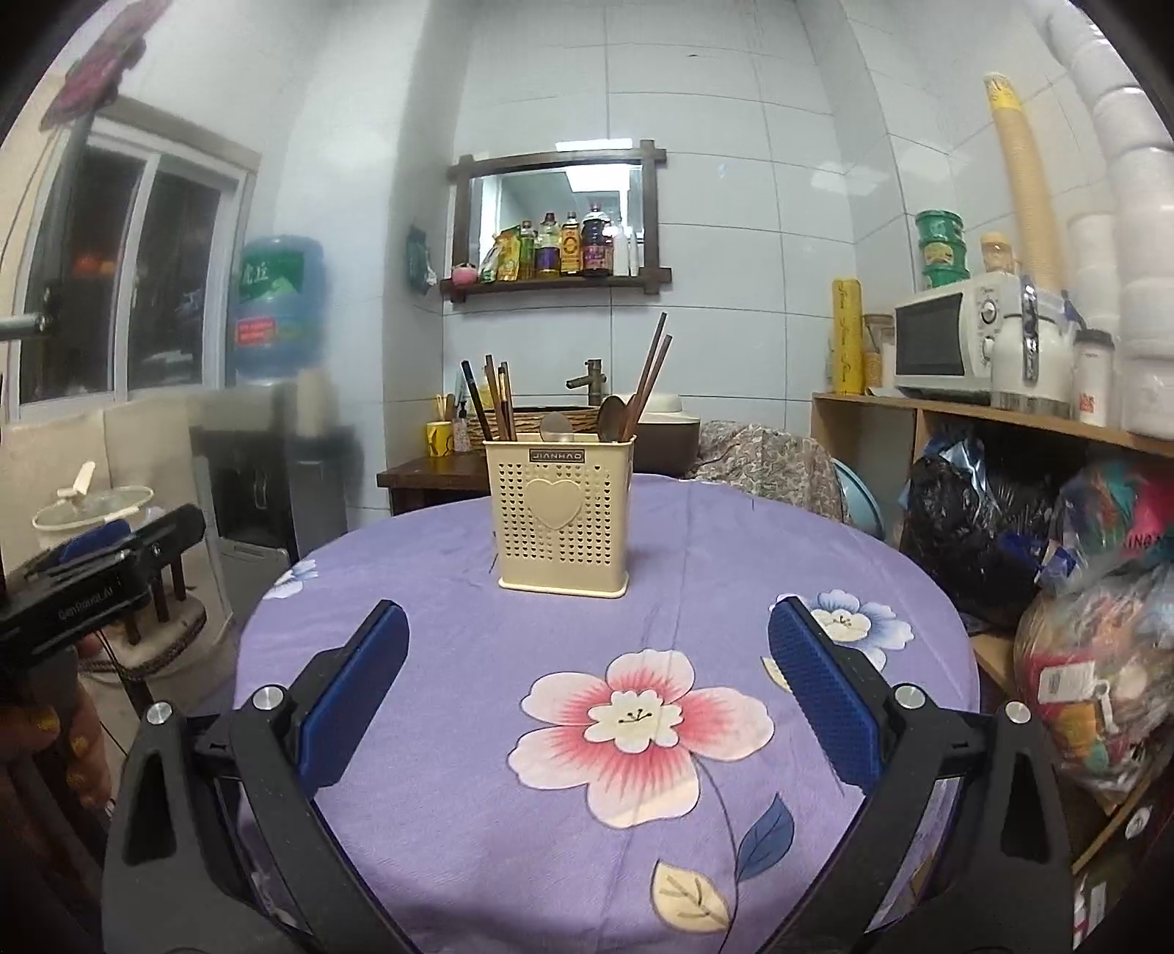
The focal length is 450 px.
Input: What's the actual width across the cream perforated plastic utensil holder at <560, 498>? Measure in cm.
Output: ~13.1 cm
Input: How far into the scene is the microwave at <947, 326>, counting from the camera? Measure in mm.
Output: ~731 mm
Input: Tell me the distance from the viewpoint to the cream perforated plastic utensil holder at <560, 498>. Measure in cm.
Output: ~42.3 cm
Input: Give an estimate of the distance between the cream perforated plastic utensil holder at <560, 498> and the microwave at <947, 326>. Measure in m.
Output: ~0.952 m
